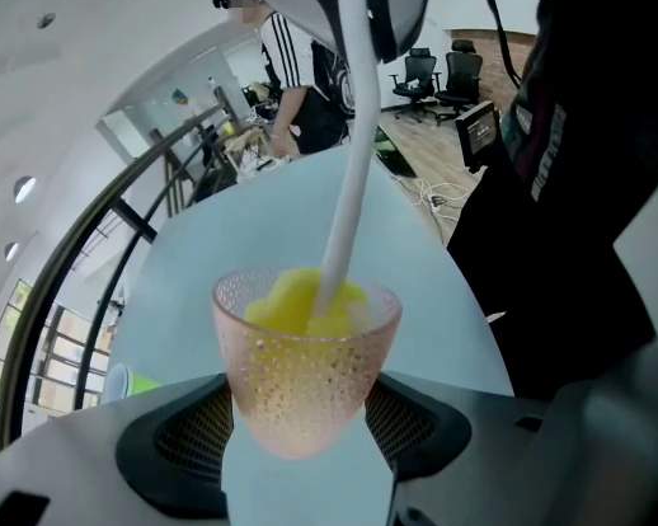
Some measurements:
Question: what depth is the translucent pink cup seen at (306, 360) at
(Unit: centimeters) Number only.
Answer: 4.9

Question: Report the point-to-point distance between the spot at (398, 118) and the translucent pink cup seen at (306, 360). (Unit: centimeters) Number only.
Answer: 429.6

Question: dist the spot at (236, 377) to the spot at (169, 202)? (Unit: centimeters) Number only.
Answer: 349.4

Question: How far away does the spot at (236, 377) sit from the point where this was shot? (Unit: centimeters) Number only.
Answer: 5.6

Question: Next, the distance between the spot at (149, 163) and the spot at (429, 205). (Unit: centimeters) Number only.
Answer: 199.0

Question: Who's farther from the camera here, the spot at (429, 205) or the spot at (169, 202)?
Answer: spot at (169, 202)

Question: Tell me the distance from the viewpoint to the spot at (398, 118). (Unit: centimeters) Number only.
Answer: 311.7

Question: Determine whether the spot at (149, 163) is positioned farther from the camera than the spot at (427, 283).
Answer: yes

